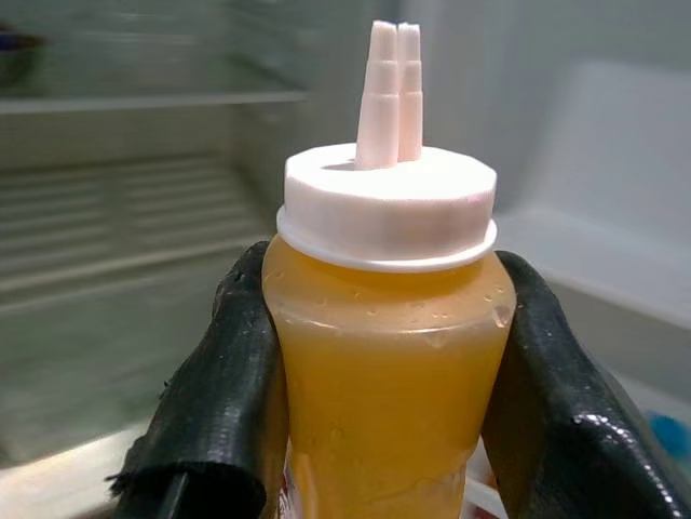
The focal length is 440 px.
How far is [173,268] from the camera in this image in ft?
1.436

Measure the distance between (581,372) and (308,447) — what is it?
44mm

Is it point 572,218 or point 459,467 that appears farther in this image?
point 572,218

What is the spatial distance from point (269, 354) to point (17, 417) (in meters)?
0.539

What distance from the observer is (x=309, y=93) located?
0.417 m

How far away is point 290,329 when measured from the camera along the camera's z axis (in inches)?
2.45

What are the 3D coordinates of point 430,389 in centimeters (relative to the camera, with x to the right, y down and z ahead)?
(1.2, 1.9, 6.2)

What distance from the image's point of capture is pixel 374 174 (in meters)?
0.063

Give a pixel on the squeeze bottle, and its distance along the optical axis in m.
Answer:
(389, 368), 0.059 m

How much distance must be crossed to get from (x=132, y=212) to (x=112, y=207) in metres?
0.027

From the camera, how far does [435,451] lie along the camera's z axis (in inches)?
2.75

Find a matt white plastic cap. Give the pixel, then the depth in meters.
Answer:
(387,211), 0.057 meters

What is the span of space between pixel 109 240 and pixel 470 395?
468 millimetres

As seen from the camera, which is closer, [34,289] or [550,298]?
[550,298]

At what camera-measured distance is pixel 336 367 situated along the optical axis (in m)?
0.061

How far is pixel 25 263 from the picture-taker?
409 millimetres

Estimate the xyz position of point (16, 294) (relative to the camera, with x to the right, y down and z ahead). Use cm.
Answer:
(-28.7, 3.3, 38.2)

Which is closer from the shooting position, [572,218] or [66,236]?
[572,218]

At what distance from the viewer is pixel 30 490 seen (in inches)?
18.50
